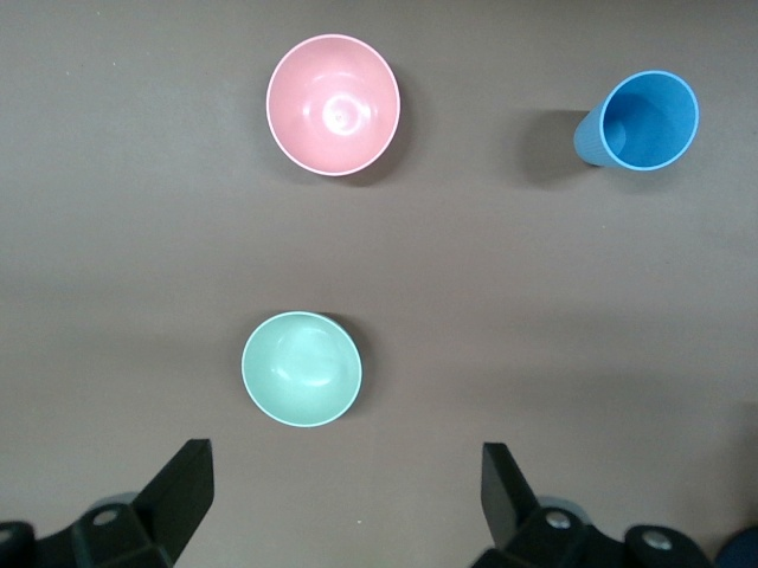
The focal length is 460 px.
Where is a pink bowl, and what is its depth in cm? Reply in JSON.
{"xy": [333, 97], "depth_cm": 49.1}
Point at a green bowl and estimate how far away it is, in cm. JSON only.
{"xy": [301, 361], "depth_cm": 55.9}
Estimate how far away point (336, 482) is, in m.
0.587
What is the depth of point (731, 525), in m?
0.561
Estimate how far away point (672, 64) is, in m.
0.480
